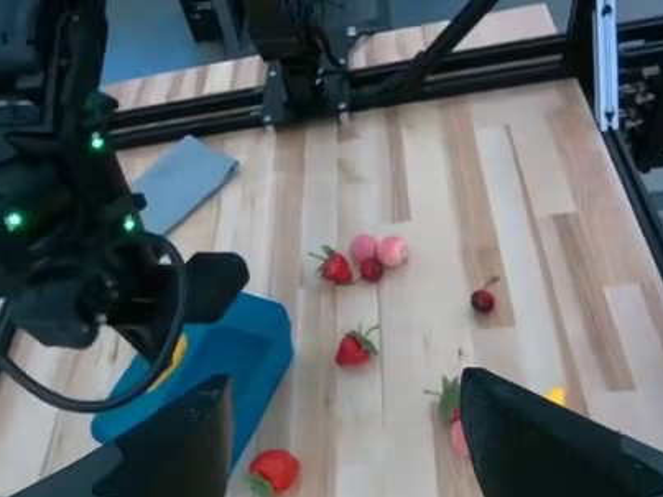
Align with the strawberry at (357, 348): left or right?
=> right
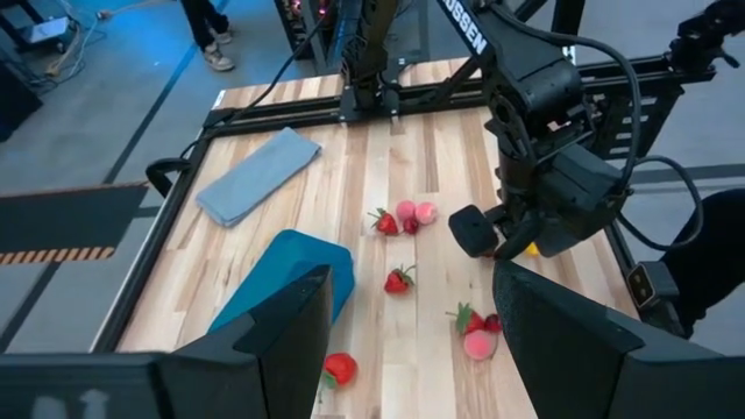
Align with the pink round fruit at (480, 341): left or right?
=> right
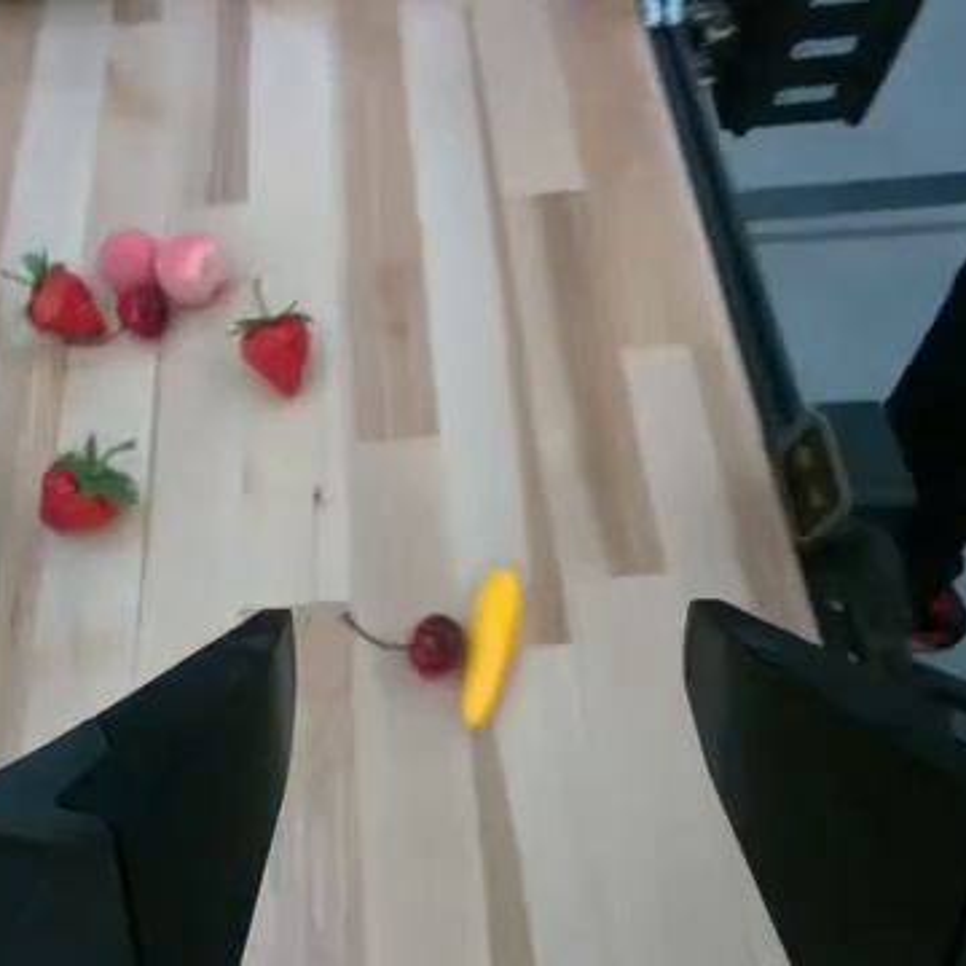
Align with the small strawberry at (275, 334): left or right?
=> left
